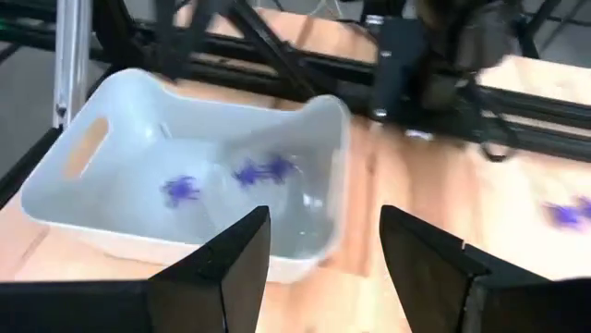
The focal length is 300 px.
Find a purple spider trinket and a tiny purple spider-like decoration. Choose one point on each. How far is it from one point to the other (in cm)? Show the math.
Purple spider trinket: pixel (179, 189), depth ≈ 27.5 cm
Tiny purple spider-like decoration: pixel (273, 170), depth ≈ 29.0 cm
Difference in the image plane ≈ 8.7 cm
Depth difference = 29.0 − 27.5 = 1.5 cm
Distance = √(difference in the image plane² + depth difference²) = √(8.7² + 1.5²) = 8.8 cm
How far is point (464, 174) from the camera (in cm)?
30.7
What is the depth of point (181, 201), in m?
0.269
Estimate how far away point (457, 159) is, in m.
0.318
